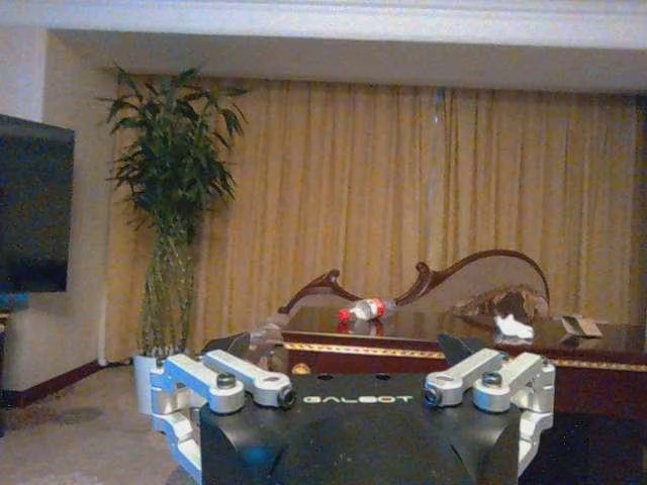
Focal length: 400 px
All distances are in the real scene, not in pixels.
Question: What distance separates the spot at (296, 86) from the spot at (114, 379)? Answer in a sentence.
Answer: The distance is about 2.59 metres.

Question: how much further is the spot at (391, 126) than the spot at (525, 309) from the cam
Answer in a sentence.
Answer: The gap is 0.87 metres.

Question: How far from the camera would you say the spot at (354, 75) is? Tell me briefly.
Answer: Depth: 2.86 metres.

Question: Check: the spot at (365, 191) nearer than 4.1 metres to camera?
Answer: yep

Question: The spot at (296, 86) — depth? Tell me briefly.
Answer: Somewhere near 3.12 metres.

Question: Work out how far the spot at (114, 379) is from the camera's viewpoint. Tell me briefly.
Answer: 2.85 metres.

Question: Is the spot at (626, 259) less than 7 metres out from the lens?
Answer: yep

